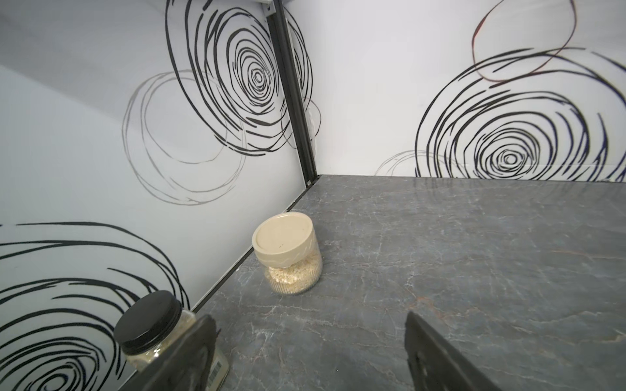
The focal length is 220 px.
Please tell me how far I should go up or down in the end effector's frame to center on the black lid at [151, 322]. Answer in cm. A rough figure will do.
The gripper should go 6cm down.
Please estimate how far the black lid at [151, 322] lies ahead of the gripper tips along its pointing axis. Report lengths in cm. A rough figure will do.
5cm from the fingertips.
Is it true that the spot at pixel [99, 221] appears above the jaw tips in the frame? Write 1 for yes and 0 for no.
1.
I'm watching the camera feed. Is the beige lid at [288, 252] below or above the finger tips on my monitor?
The beige lid at [288, 252] appears above the finger tips in the picture.
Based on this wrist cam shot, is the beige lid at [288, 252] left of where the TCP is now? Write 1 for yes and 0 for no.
1
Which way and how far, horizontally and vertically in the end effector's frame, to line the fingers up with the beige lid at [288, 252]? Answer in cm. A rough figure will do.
Shift 2cm to the left and 7cm down.
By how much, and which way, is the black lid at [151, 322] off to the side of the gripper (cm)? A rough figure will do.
Close to 12cm to the left.
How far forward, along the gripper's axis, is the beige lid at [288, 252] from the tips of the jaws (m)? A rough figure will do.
Estimated 0.13m.
